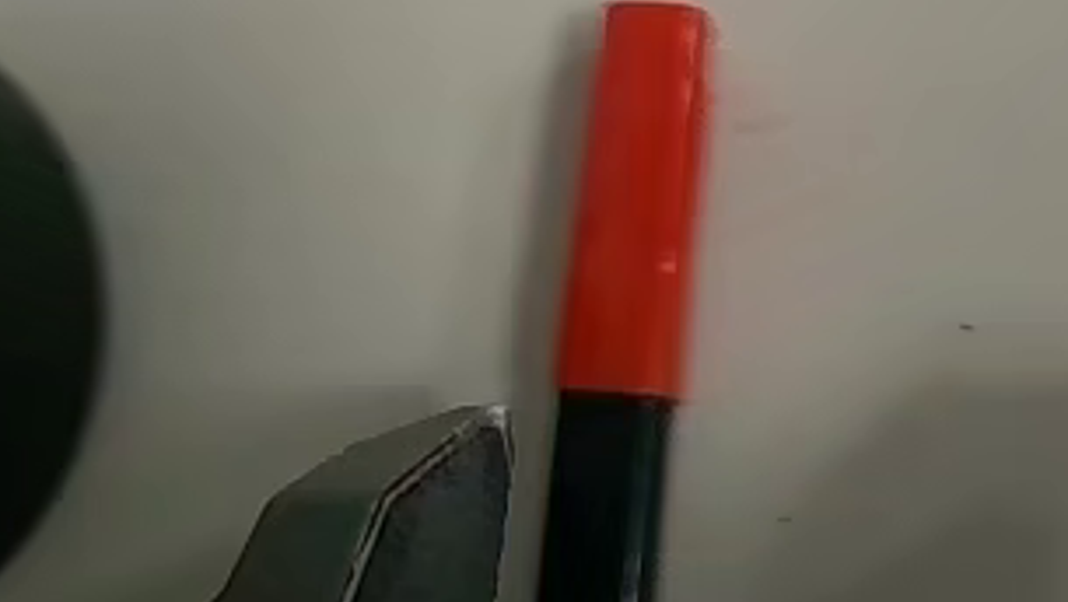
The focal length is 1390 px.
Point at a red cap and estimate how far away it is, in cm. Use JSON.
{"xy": [642, 190], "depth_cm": 11.4}
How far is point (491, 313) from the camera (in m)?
0.116
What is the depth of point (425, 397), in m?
0.115
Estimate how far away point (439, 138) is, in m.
0.118
